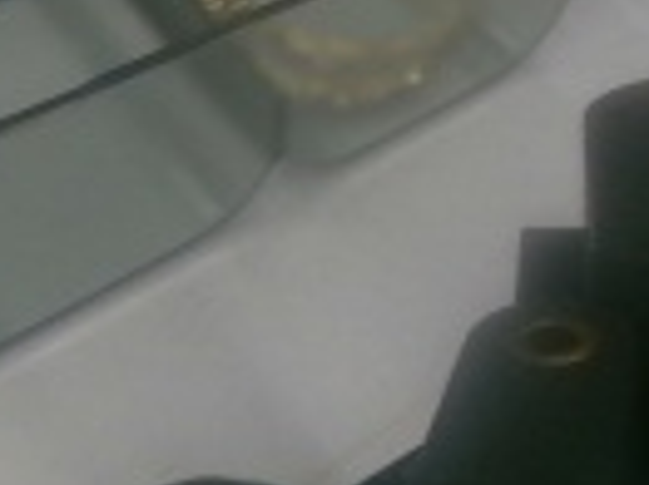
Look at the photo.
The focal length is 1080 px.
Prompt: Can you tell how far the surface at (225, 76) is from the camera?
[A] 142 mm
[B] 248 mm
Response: A

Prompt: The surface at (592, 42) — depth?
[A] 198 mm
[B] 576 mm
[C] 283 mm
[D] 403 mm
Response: A

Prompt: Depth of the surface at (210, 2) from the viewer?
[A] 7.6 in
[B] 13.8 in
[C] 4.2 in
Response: A

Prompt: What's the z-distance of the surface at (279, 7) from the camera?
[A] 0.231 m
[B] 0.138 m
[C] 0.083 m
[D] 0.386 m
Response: B

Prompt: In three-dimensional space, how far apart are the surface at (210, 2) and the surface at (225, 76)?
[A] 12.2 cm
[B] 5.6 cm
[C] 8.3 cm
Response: B

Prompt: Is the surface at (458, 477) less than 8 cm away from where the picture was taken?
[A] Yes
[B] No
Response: A

